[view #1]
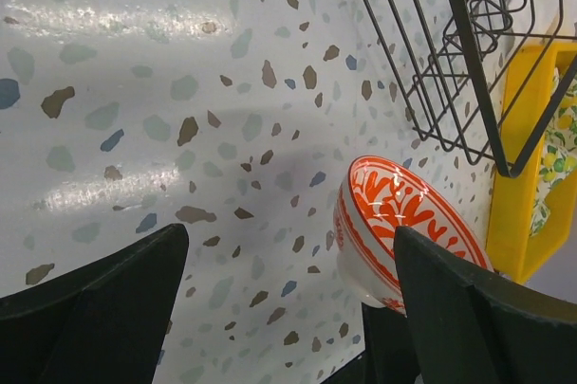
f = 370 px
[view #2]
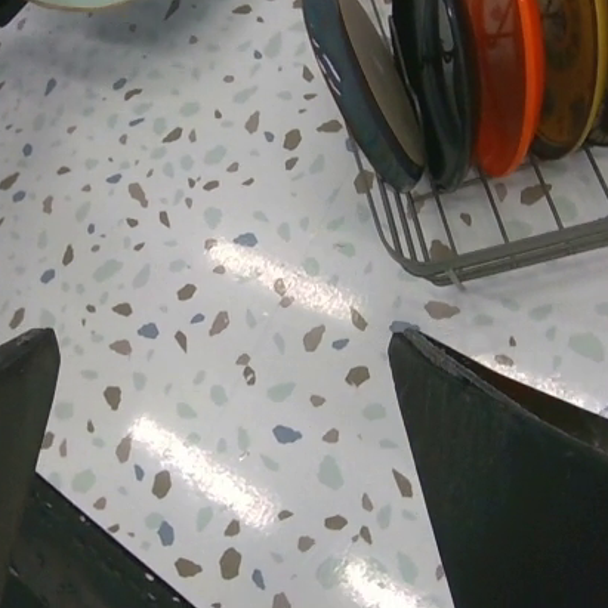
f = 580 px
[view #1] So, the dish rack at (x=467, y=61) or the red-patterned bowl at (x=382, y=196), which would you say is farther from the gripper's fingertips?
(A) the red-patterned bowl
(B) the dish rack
(B) the dish rack
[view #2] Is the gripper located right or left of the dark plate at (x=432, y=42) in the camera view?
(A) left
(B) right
(A) left
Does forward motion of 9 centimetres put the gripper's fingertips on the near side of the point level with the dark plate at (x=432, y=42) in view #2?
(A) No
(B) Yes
(B) Yes
